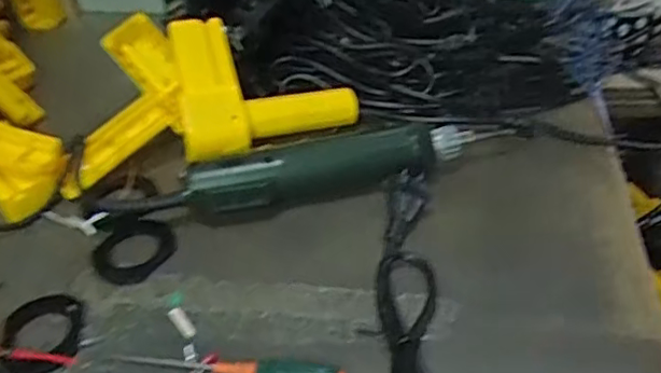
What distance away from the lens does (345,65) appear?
56.2 centimetres

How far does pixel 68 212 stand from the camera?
484 mm

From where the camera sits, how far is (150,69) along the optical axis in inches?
21.54

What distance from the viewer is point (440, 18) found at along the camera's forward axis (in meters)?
0.608

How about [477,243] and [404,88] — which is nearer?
[477,243]

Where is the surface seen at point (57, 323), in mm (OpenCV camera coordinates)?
(-179, 90, 414)

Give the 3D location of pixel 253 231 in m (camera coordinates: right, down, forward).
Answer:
(-0.057, 0.033, 0.464)

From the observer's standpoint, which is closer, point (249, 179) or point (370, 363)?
point (370, 363)

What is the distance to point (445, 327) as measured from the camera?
386mm

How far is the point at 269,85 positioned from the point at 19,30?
0.343 m

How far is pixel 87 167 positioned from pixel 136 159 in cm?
3.8

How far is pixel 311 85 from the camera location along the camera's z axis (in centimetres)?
56.3

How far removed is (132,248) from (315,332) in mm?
153

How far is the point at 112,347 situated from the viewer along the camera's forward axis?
390 mm

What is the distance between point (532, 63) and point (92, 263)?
42.4 cm

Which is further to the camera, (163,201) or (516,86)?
(516,86)

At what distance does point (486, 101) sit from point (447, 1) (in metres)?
0.122

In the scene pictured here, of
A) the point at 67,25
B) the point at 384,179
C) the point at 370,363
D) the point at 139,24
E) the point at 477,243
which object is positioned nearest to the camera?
the point at 370,363

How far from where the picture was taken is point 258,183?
464mm

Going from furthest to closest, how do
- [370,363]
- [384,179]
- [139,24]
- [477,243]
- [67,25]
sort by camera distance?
[67,25]
[139,24]
[384,179]
[477,243]
[370,363]

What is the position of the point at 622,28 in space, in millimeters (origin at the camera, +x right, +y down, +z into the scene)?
(469, -253, 1014)

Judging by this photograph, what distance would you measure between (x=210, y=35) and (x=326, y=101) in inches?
4.27

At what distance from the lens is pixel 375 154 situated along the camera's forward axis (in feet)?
1.579
